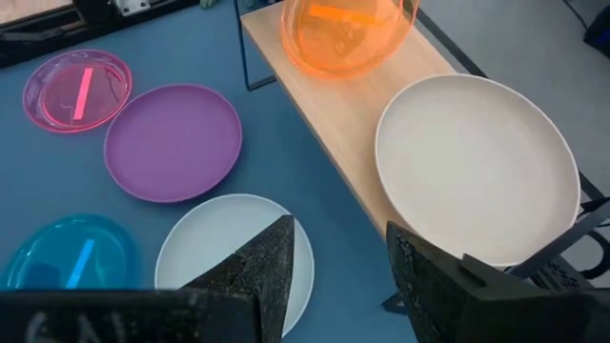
I'm wondering whether the purple plate at pixel x=172, y=146 is less wide than 100 mm. Write 1 for yes and 0 for no.
=> 0
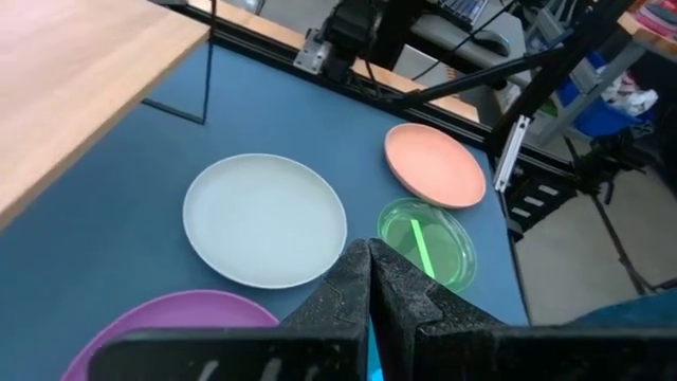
I'm wondering whether the white plate at pixel x=264, y=215 is less wide than 300 mm. Write 1 for yes and 0 for no.
=> 1
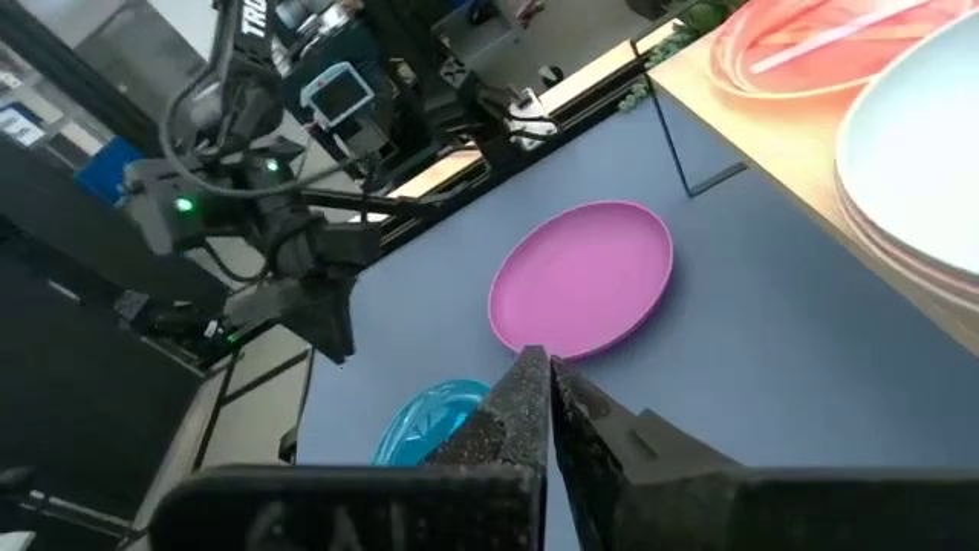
I'm wondering whether the large pink plate at pixel x=583, y=276 is less wide than 400 mm. Write 1 for yes and 0 for no.
=> 1
